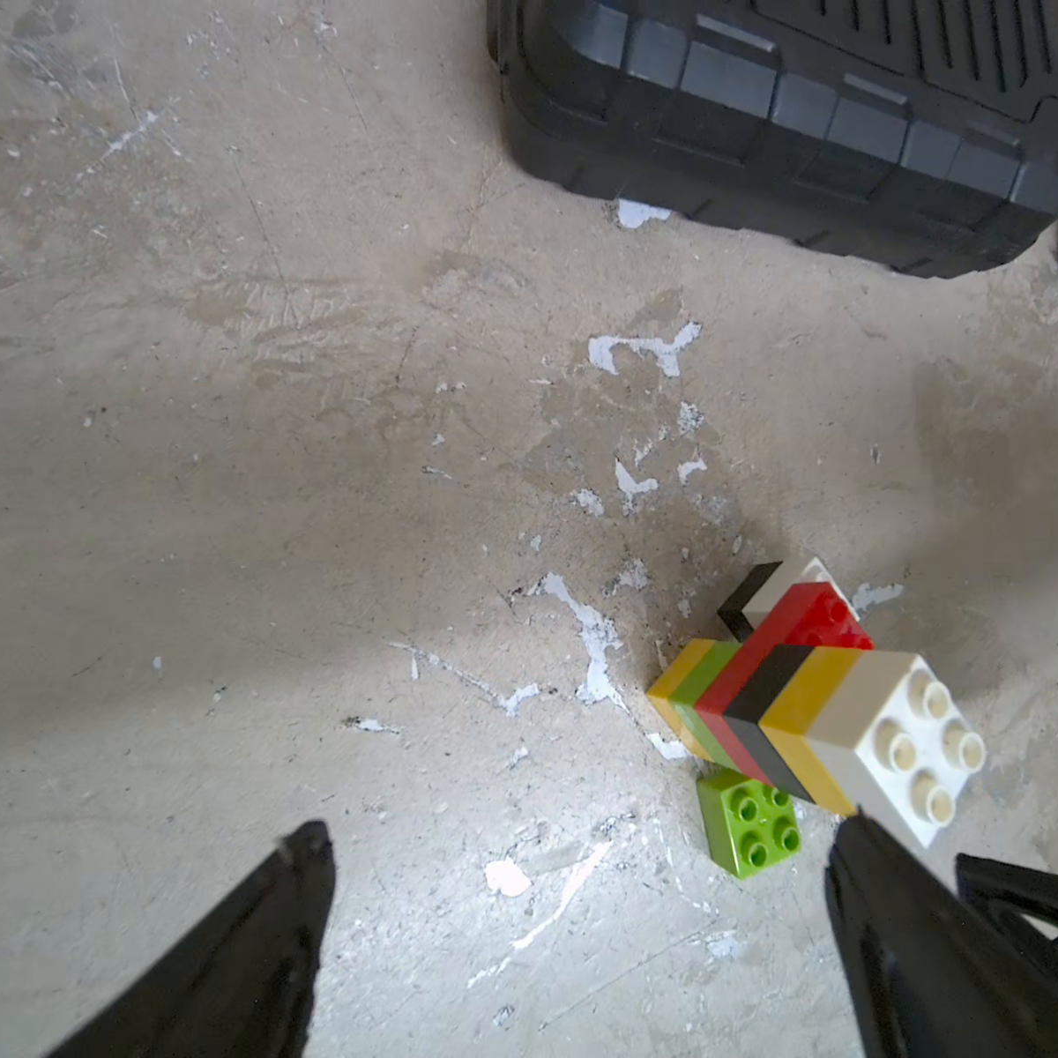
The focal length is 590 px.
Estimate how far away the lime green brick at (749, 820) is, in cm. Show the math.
Actual size ≈ 3.7 cm
Edges: (706, 830), (794, 811)
Size in pixels = √((794 - 706)² + (830 - 811)²) = 90 px
Distance from the camera = focal length × actual size / size in pixels = 590 × 3.7 / 90 = 24.3 cm
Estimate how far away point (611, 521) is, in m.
0.253
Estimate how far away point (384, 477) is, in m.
0.222
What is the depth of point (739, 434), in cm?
28.3
